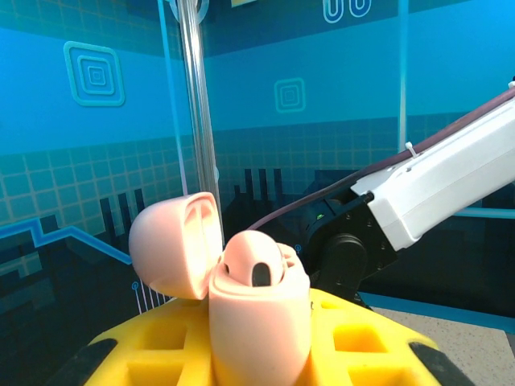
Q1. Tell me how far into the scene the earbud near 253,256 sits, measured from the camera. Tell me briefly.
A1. About 6.3 cm.

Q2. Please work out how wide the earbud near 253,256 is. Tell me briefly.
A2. About 1.3 cm.

